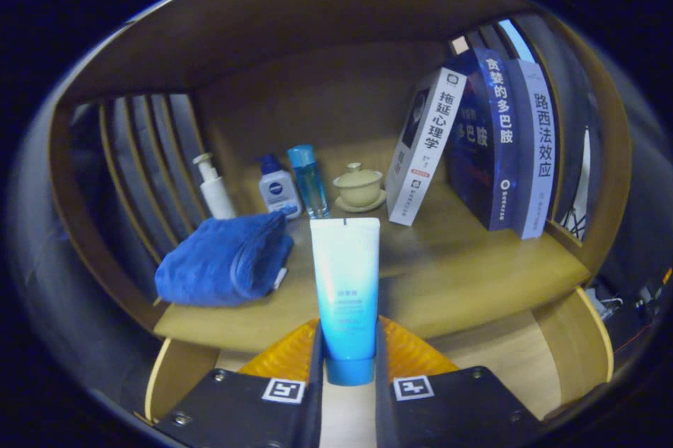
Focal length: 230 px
farther from lens, the blue-and-white tube or the countertop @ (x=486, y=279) ... the countertop
width (the blue-and-white tube) ... 3.3 cm
measured distance the blue-and-white tube @ (x=347, y=293) to the countertop ... 15.3 cm
